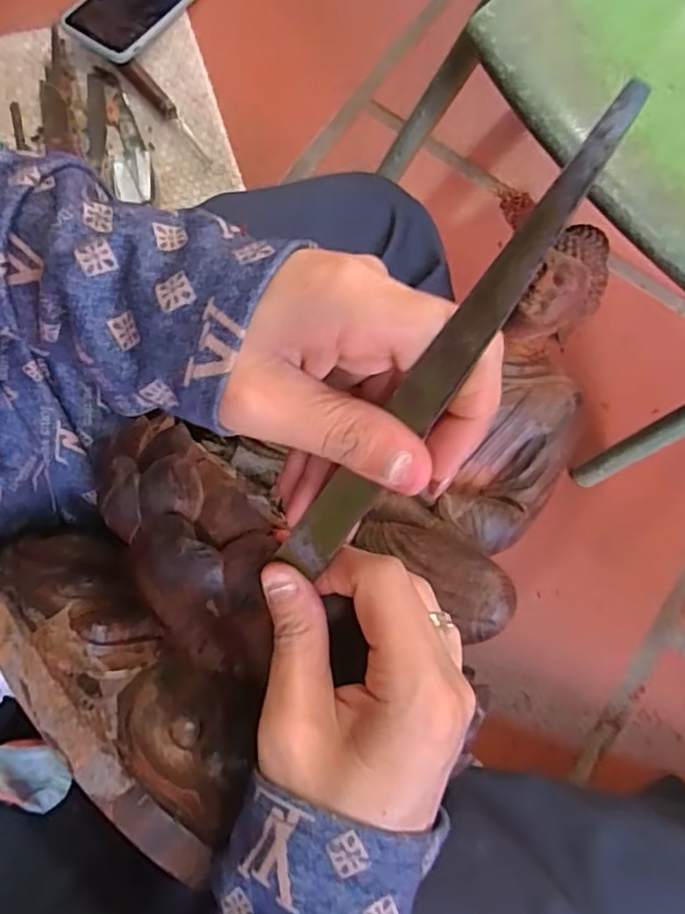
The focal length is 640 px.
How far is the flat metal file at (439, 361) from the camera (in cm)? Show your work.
Opposite edges: (647, 91), (297, 566)
Real span ~ 16.4 cm
Apparent span = sqrt((647 - 297)**2 + (566 - 91)**2) = 590 px
Depth = focal length * real span / apparent span = 640 * 16.4 / 590 = 17.8 cm
